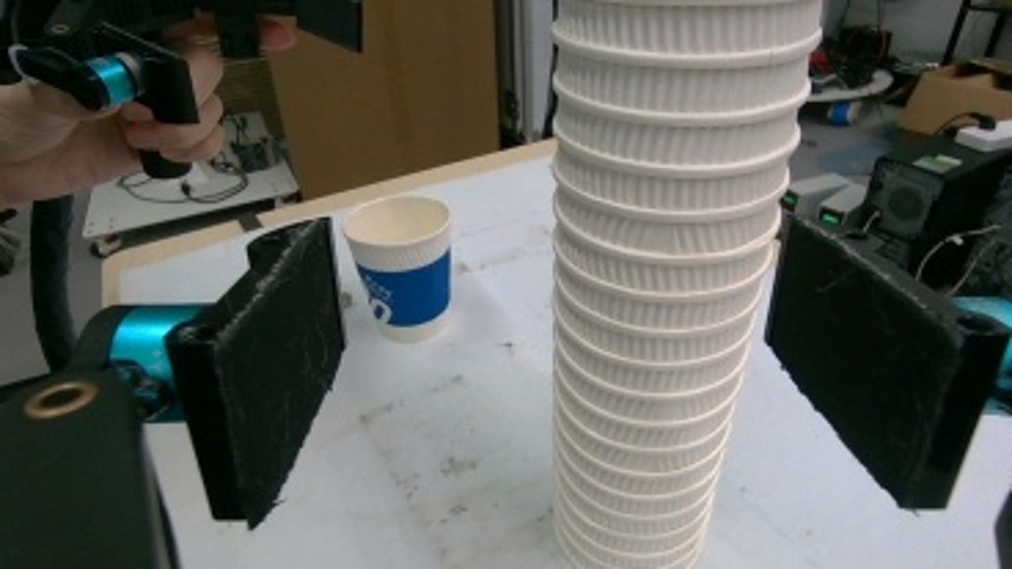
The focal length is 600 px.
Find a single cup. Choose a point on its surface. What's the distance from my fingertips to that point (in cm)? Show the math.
Where the fingertips would meet: pixel (555, 320), depth ≈ 11.2 cm
Single cup: pixel (400, 268), depth ≈ 41.5 cm
Forward = object depth - fingertip depth = 41.5 - 11.2 = 30.3 cm
Right of the fingertips ≈ -8.4 cm
Down from the fingertips ≈ -1.8 cm
Distance = √(forward² + right² + down²) = √(30.3² + (-8.4)² + (-1.8)²) = 31.5 cm
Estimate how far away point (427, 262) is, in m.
0.421
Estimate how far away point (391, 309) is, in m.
0.439
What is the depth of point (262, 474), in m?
0.078
